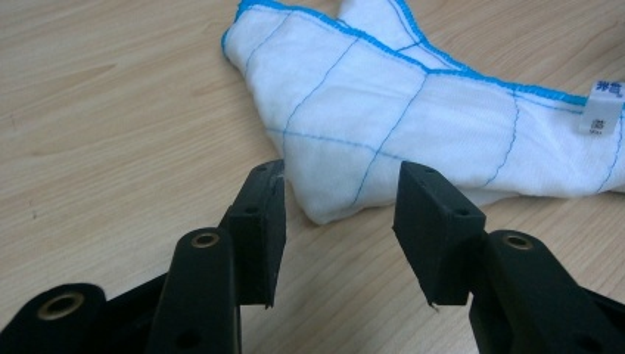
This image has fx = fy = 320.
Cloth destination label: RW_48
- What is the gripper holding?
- Nothing, its jaws are open
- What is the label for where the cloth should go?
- The cloth should go to RW_48.
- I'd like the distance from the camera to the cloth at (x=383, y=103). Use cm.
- Roughly 15.4 cm.
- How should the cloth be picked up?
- Pinch a fold of the fabric gently between the jaws and lift slowly.
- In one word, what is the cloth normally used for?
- Wiping
